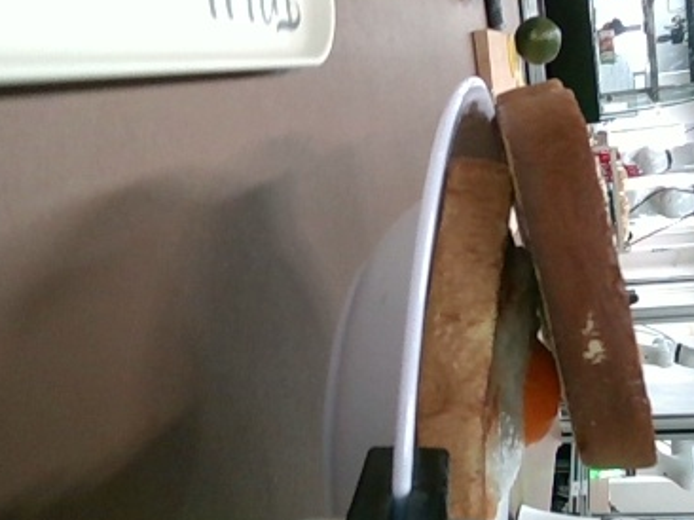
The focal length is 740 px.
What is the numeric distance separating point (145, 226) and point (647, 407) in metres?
0.139

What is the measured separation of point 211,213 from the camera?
24.3 cm

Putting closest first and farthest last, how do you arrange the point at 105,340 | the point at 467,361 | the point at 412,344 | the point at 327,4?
the point at 412,344 → the point at 467,361 → the point at 105,340 → the point at 327,4

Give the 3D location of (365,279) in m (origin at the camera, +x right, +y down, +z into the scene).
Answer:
(0.005, 0.005, 0.191)

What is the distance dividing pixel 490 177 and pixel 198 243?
9.8 cm

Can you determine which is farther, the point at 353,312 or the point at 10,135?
the point at 353,312

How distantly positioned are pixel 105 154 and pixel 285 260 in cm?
10.5

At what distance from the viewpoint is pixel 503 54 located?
0.875 metres

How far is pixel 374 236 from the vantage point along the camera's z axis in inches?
15.82

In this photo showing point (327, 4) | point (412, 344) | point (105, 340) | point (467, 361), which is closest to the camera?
point (412, 344)

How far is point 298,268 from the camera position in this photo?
11.89 inches

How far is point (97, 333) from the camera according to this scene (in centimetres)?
18.9

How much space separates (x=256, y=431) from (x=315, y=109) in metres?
0.148

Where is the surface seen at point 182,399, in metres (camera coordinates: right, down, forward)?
(-0.046, 0.040, 0.220)

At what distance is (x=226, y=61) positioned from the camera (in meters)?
0.234

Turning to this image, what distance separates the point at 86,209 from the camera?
0.189 meters

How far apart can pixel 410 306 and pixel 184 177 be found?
0.103 meters

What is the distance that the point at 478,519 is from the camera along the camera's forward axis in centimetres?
16.6

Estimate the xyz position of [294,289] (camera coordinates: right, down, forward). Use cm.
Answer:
(-2.0, 1.2, 29.8)

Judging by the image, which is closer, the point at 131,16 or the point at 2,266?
the point at 2,266

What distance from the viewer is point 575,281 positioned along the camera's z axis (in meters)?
0.167

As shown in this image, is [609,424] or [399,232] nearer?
[609,424]

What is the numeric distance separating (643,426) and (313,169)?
199 millimetres
